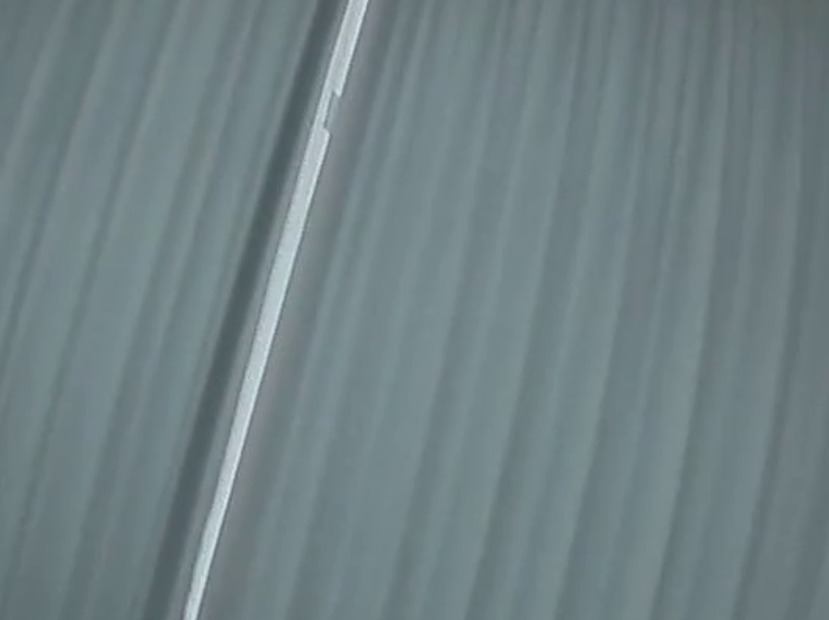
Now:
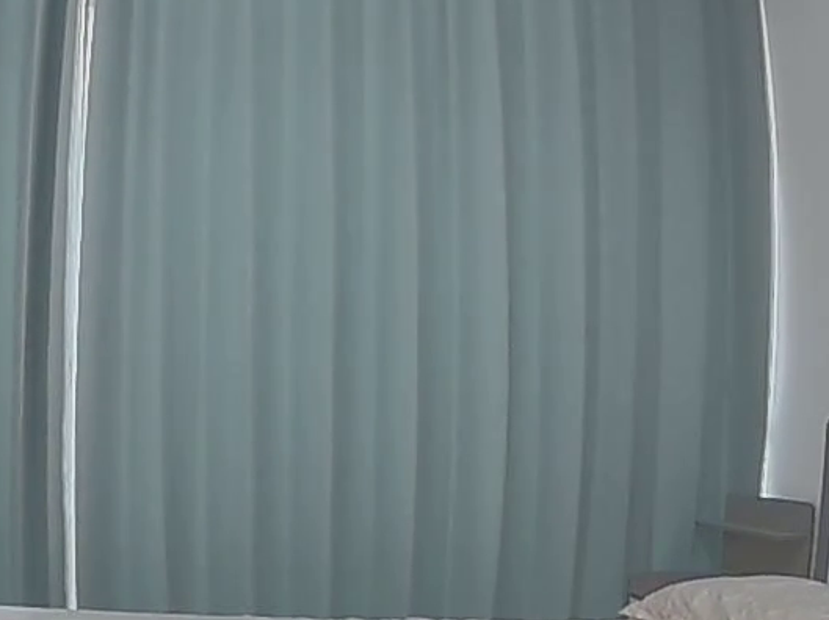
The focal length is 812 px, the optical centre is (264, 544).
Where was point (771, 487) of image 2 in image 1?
out of view
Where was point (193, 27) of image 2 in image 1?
[420, 173]
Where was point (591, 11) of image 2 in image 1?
[813, 233]
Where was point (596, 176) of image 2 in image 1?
[787, 401]
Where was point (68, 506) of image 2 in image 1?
[189, 610]
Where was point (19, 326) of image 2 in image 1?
[187, 424]
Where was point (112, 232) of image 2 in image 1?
[298, 355]
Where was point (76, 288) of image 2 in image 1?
[250, 401]
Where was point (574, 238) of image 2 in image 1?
[753, 461]
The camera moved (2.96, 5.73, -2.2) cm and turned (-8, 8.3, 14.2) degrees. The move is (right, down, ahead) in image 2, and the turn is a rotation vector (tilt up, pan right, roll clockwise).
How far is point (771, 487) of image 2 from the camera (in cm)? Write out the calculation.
Match in image 1: out of view, so can't triangulate
Depth ≈ 187.1 cm
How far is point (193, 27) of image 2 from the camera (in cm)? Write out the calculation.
Match in image 1: (420, 173)
Lens distortion: too large to triangulate
Depth ≈ 179.7 cm
